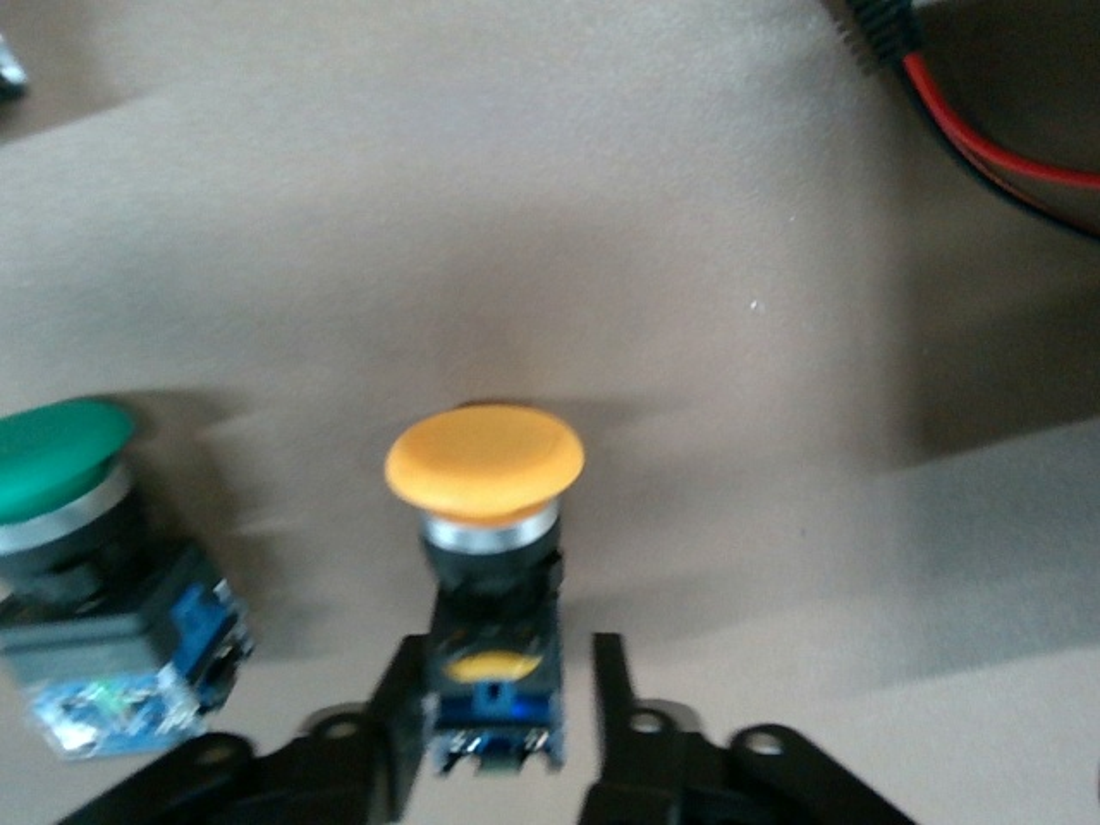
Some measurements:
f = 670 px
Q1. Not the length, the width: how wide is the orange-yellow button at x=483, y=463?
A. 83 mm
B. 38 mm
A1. B

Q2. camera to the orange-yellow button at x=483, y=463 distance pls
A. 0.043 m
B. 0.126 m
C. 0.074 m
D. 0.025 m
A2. B

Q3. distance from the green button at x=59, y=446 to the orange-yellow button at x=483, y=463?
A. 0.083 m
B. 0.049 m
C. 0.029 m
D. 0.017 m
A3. A

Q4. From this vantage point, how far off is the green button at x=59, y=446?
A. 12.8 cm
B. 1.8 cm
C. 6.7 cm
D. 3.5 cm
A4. A

